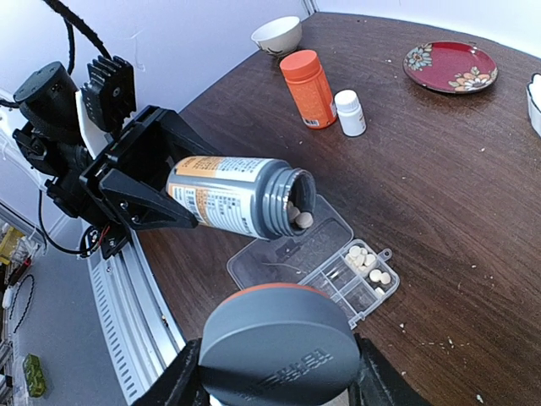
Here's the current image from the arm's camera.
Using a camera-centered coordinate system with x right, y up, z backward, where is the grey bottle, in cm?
(-2.8, 0.4, -17.2)
